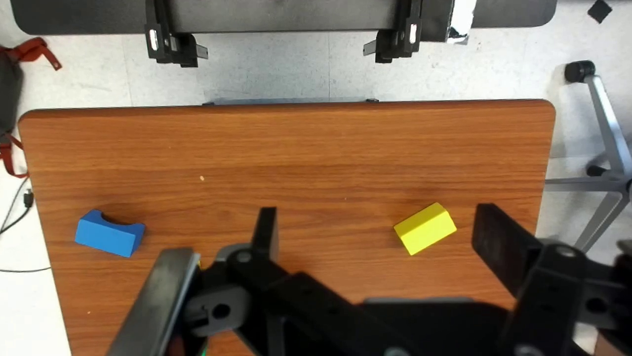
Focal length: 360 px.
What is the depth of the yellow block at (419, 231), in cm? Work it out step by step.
Real span ~ 6.1 cm
Opposite edges: (402, 241), (449, 215)
Span in pixels = sqrt((449 - 402)**2 + (241 - 215)**2) = 54 px
Distance = focal length * real span / span in pixels = 360 * 6.1 / 54 = 40.7 cm
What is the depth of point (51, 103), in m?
1.091
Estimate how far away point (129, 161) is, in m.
0.401
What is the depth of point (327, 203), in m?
0.429
